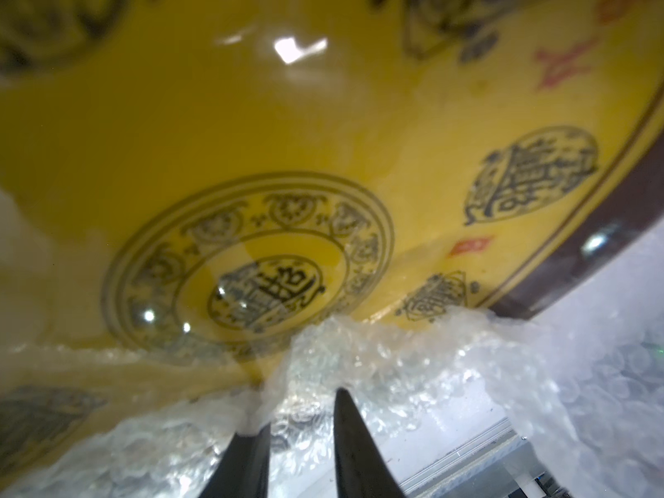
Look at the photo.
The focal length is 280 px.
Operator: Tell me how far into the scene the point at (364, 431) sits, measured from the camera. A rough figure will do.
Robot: 7 cm
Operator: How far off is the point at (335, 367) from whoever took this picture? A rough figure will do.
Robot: 10 cm
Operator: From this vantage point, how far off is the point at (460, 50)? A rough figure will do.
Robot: 5 cm
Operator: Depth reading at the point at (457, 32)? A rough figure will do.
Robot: 5 cm
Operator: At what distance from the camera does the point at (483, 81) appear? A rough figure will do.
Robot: 5 cm
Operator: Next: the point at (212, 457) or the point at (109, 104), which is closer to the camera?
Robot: The point at (109, 104)
